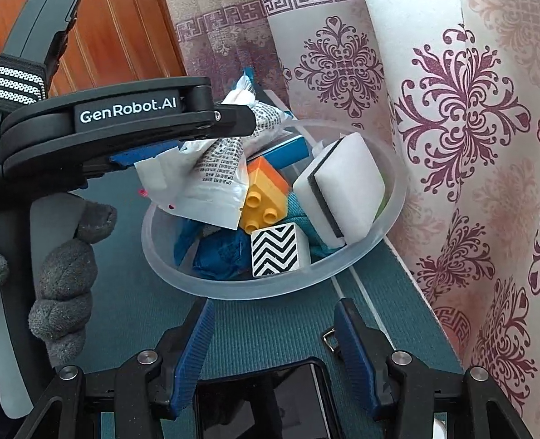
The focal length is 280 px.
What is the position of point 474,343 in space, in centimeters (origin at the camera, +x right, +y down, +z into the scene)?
(21.2, 12.6, 21.0)

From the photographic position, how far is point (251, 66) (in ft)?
1.868

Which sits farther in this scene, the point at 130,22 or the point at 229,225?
the point at 130,22

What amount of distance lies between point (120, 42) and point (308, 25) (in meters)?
0.803

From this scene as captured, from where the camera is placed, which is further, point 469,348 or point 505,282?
point 469,348

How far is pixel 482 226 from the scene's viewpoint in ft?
0.682

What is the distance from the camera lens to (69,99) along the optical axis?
0.220 ft

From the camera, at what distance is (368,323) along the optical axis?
15.0 centimetres

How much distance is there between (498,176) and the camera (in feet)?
0.562

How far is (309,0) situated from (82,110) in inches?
13.36

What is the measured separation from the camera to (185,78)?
0.090 metres

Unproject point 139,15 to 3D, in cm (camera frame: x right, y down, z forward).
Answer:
(-44.7, -70.8, 69.4)

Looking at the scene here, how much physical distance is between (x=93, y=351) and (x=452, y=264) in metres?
0.351

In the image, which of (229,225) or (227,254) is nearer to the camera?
(229,225)

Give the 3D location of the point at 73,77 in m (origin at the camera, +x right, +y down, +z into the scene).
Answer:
(-0.724, -0.532, 0.743)

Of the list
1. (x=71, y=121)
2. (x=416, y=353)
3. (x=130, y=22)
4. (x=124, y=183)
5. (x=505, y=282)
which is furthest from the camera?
(x=130, y=22)

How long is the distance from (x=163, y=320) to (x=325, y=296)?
0.119 metres

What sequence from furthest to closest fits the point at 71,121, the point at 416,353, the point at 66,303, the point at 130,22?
the point at 130,22 → the point at 416,353 → the point at 66,303 → the point at 71,121

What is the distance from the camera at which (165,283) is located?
0.216m

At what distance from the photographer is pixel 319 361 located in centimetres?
13.2

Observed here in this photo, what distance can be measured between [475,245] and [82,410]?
1.024 feet

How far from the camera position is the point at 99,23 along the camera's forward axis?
0.662 metres

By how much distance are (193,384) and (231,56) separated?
63.3 centimetres
